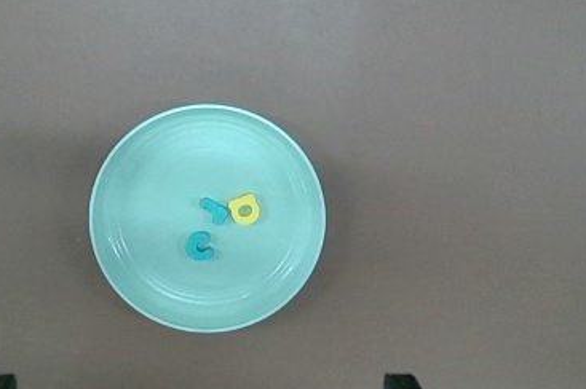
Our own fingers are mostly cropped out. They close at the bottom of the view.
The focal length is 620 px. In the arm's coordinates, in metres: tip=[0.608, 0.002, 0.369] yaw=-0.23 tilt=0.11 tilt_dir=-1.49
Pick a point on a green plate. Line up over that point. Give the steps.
Green plate: pixel (195, 153)
Going straight down, the gripper lands at: (214, 145)
Gap right in the image ≈ -0.017 m
Gap up in the image ≈ -0.006 m
Image right, in the arm's axes = (cos(yaw), sin(yaw)) = (cos(-0.23), sin(-0.23)) = (0.974, -0.228)
Image up, in the arm's axes = (-sin(yaw), cos(yaw)) = (0.228, 0.974)
Move = gap right * image right + gap up * image up = -0.017 * (0.974, -0.228) + (-0.006) * (0.228, 0.974) = (-0.018, -0.002) m
Target = tip + move = (0.608, 0.002) + (-0.018, -0.002) = (0.590, 0.000) m
Distance to move = sqrt((-0.018)^2 + (-0.002)^2) = 0.018 m
Already lined up (within 0.02 m)? 0.018 < 0.02, so yes
